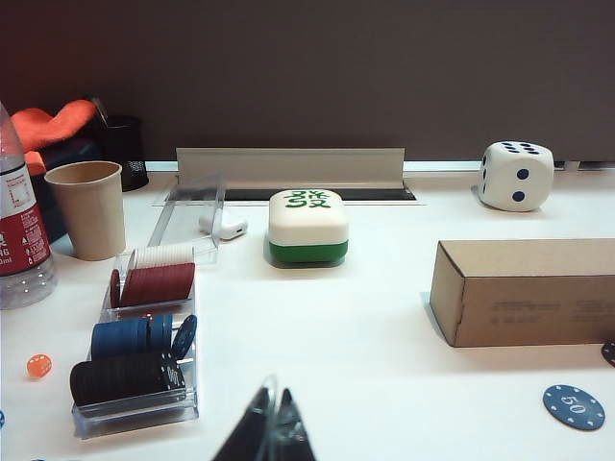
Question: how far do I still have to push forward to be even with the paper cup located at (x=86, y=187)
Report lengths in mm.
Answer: 346 mm more.

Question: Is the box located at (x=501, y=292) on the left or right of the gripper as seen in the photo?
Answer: Right, as far as I can tell.

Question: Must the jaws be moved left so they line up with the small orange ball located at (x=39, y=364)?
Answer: Yes.

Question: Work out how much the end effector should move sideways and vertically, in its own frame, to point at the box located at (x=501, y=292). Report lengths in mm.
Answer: The in-plane displacement from the gripper axis to the box located at (x=501, y=292) amounts to 151 mm right and 127 mm down.

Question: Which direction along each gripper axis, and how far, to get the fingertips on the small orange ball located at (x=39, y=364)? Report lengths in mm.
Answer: Move 199 mm left, 167 mm down and 172 mm forward.

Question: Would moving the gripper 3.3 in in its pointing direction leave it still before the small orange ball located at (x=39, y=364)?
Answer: Yes.

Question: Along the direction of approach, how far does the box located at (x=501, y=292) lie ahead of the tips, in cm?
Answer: 21.2 cm.

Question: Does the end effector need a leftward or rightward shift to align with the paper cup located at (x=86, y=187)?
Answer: Left!

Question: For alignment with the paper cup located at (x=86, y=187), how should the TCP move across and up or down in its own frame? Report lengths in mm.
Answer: To center the paper cup located at (x=86, y=187) on the tool axis, the gripper moves 227 mm left and 98 mm down.

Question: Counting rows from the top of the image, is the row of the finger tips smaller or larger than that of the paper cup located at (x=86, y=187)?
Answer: The row number is larger for the finger tips.

